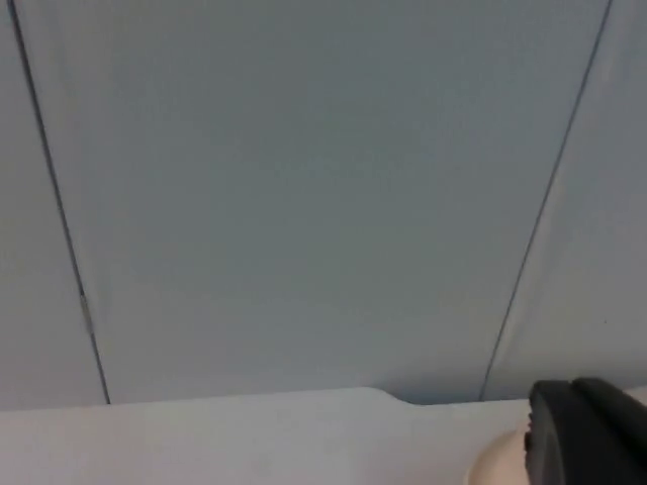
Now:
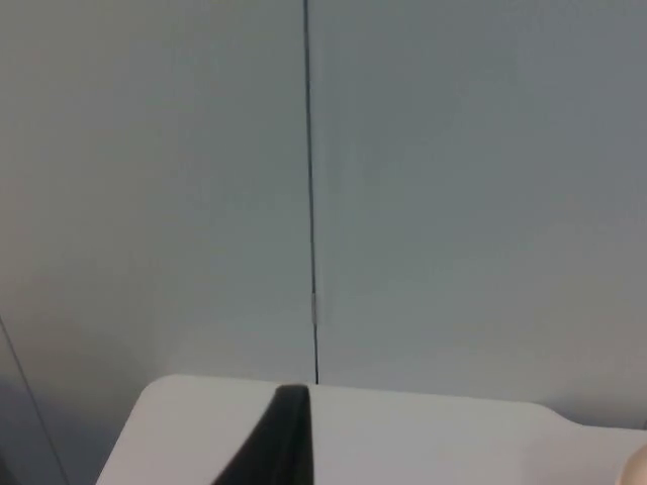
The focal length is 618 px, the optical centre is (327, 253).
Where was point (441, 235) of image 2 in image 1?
[240, 210]
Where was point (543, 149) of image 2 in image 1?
[353, 94]
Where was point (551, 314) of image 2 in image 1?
[377, 291]
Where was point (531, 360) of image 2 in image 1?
[359, 342]
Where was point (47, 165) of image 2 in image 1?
out of view
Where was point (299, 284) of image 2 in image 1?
[59, 285]
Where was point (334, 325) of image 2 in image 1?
[117, 331]
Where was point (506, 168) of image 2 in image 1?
[311, 120]
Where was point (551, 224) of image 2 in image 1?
[369, 188]
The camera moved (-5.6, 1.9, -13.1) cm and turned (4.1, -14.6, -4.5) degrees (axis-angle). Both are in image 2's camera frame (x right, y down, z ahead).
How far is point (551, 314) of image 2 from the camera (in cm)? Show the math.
Same point in image 1: (377, 291)
Lens distortion: small
Without the rotation = (377, 291) rotated by (-4.1, 14.6, 4.5) degrees = (538, 350)
Parallax in y = 350 - 314 = 36 px
Pixels from centre = 350 - 253 = 97 px
Depth = (focal length × move down - pixels from centre × move ahead) / parallax = (618 × 1.9 - 97 × (-13.1)) / 36 = (1174.2 - (-1270.7)) / 36 = 2444.9 / 36 = 67.9 cm
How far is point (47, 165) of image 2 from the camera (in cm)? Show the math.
Same point in image 1: out of view, so can't triangulate
Depth by eye ≈ 62.9 cm
